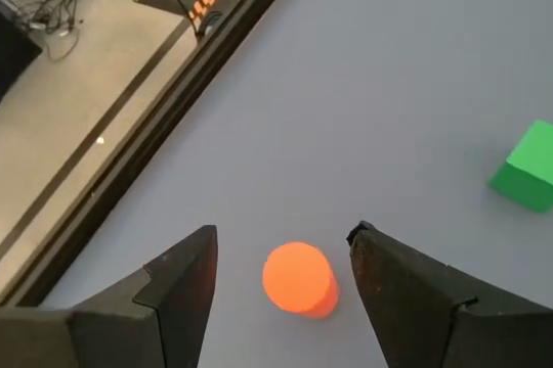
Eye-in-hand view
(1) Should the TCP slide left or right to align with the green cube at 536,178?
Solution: right
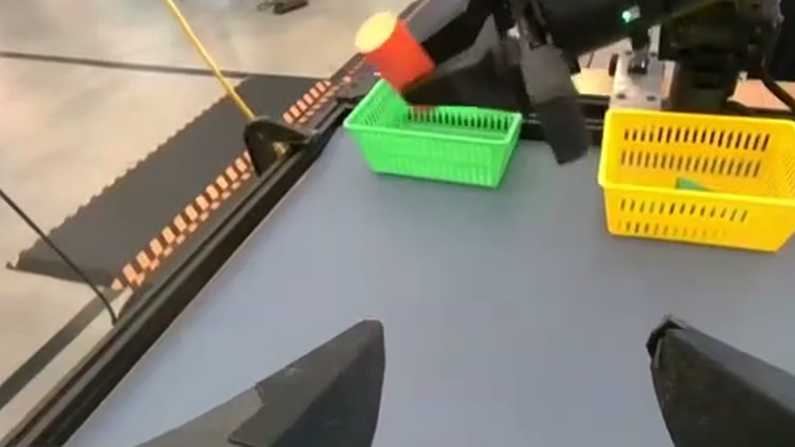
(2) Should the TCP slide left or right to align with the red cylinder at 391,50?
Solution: left
